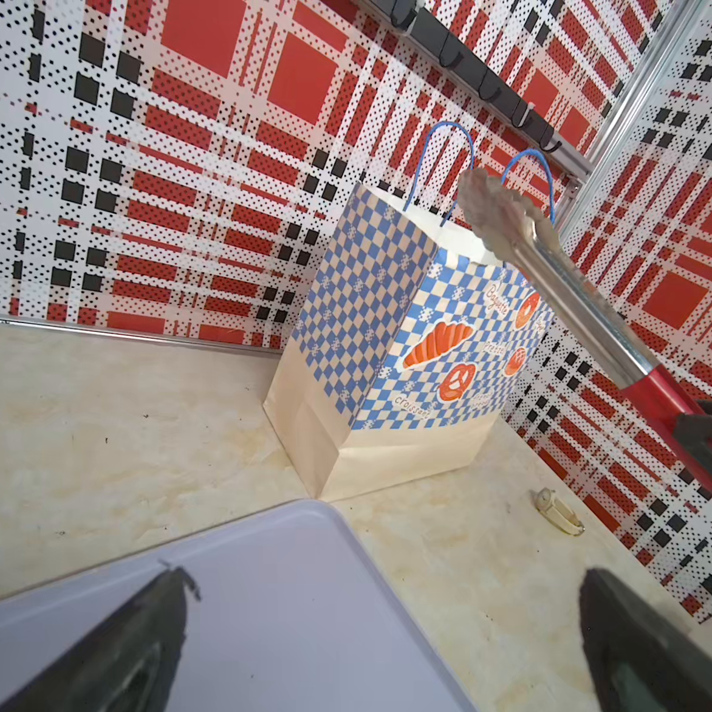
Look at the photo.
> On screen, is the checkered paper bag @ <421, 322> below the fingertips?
no
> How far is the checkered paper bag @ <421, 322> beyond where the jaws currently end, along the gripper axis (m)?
0.266 m
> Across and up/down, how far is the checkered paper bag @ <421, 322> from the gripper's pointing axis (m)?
right: 0.036 m and down: 0.043 m
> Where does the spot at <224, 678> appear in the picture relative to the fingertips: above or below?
below
